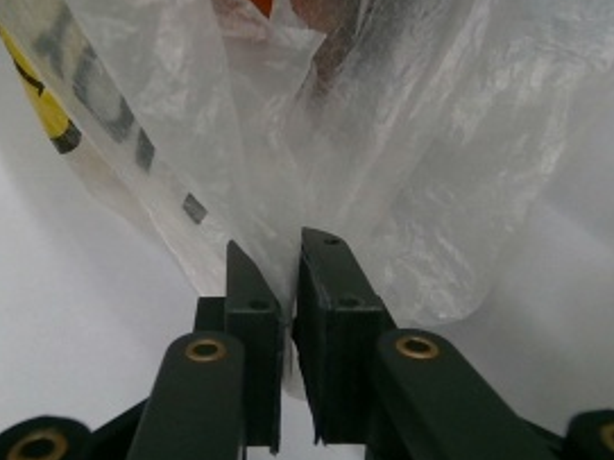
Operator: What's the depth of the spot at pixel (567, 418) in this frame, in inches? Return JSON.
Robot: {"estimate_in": 5.0}
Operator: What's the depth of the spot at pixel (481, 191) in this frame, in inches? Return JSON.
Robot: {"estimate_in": 6.2}
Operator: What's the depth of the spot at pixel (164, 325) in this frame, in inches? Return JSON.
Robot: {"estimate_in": 5.8}
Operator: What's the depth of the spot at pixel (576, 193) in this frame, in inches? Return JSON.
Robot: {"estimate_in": 6.5}
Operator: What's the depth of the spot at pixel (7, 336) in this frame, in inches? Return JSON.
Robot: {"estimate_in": 5.9}
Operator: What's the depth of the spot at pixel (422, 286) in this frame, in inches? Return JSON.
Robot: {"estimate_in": 5.2}
